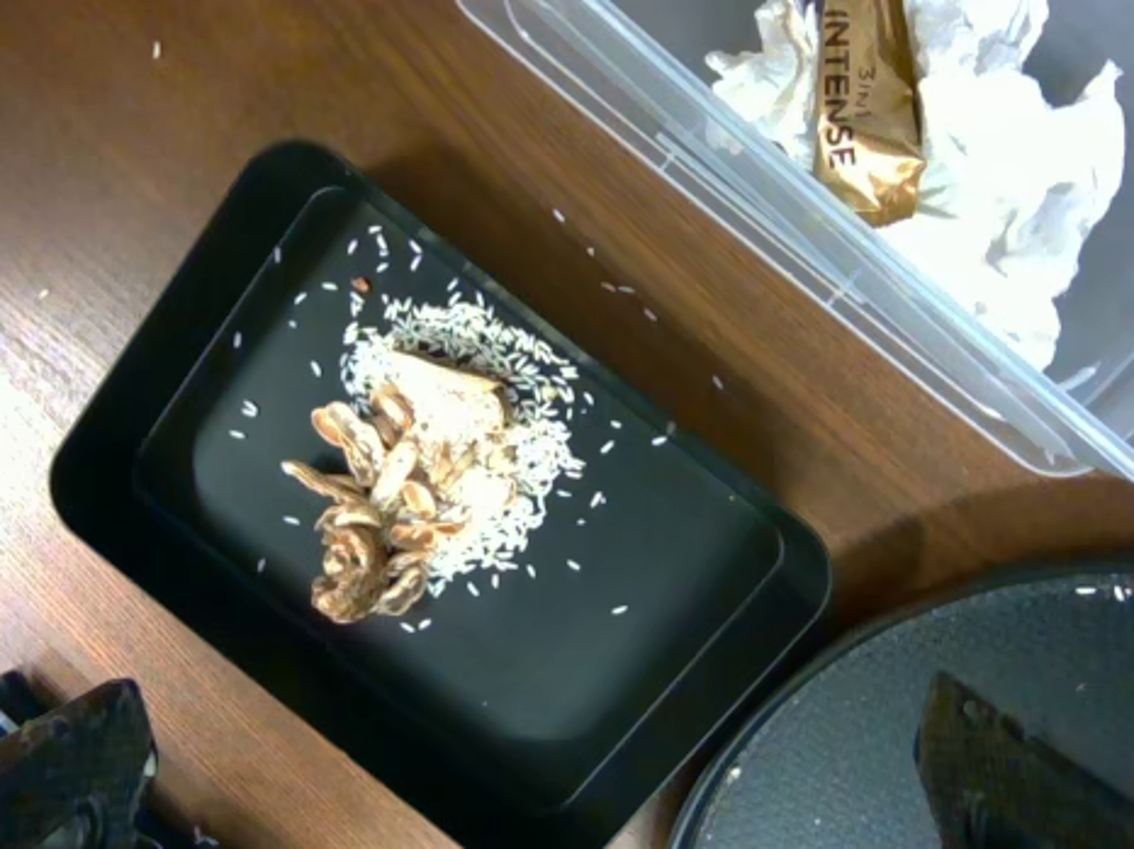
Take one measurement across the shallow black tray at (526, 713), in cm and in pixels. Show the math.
Physical size ≈ 28.1 cm
Opposite edges: (157, 309), (702, 739)
Size in pixels = √((702 − 157)² + (739 − 309)²) = 694 px
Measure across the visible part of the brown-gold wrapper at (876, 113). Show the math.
Physical size ≈ 3.4 cm
Opposite edges: (818, 113), (916, 113)
Size in pixels = 916 − 818 = 98 px
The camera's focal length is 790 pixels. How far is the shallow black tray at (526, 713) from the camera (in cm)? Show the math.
Distance = focal length × physical size ÷ size in pixels = 790 × 28.1 ÷ 694 = 32.0 cm
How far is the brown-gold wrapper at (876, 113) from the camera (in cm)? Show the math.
Distance = focal length × physical size ÷ size in pixels = 790 × 3.4 ÷ 98 = 27.4 cm
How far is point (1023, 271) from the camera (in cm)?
28.5
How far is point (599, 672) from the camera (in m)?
0.34
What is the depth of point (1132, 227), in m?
0.30
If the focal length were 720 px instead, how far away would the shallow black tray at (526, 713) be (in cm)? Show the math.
Distance = focal length × physical size ÷ size in pixels = 720 × 28.1 ÷ 694 = 29.2 cm
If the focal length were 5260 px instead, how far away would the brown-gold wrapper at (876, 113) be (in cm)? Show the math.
Distance = focal length × physical size ÷ size in pixels = 5260 × 3.4 ÷ 98 = 182.5 cm
